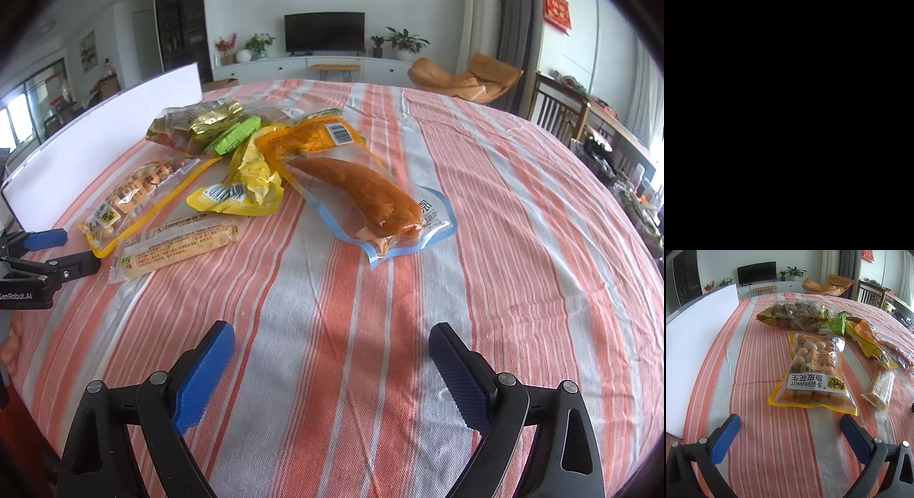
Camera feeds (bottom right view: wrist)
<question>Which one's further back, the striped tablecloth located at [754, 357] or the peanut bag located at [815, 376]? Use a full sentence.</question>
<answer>Of the striped tablecloth located at [754, 357] and the peanut bag located at [815, 376], the one with the larger depth is the striped tablecloth.</answer>
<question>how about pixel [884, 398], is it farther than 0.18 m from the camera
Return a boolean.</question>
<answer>false</answer>
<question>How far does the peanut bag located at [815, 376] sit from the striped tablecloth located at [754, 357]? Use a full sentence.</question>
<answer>Going straight from the striped tablecloth located at [754, 357] to the peanut bag located at [815, 376] covers 0.102 m.</answer>
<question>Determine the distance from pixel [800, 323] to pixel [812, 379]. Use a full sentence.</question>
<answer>As the crow flies, pixel [800, 323] to pixel [812, 379] is 0.128 m.</answer>
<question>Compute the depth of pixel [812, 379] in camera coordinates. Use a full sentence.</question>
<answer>In camera coordinates, pixel [812, 379] has a depth of 0.118 m.</answer>
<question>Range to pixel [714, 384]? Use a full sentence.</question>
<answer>Pixel [714, 384] appears at a camera distance of 0.141 m.</answer>
